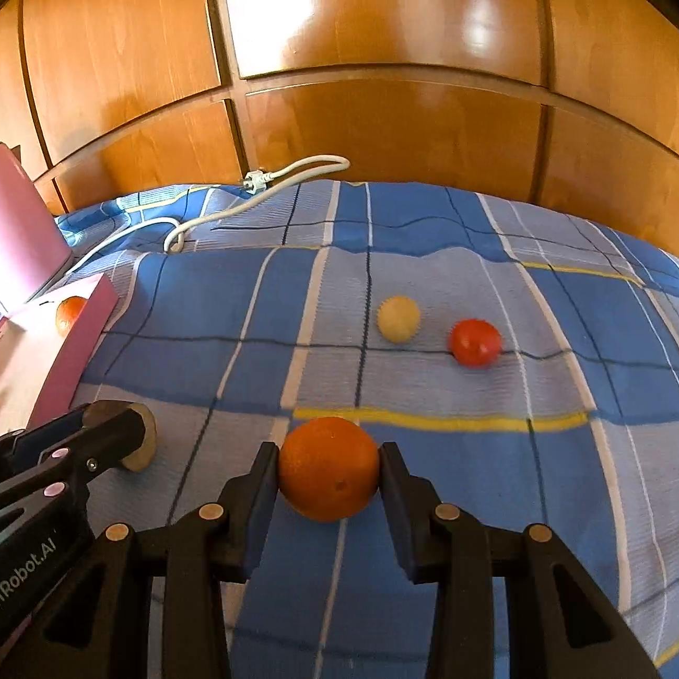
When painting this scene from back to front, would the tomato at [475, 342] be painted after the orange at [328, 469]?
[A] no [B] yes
A
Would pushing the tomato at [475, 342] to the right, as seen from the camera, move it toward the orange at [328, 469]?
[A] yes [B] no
B
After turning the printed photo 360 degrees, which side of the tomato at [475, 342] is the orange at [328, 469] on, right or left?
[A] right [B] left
B
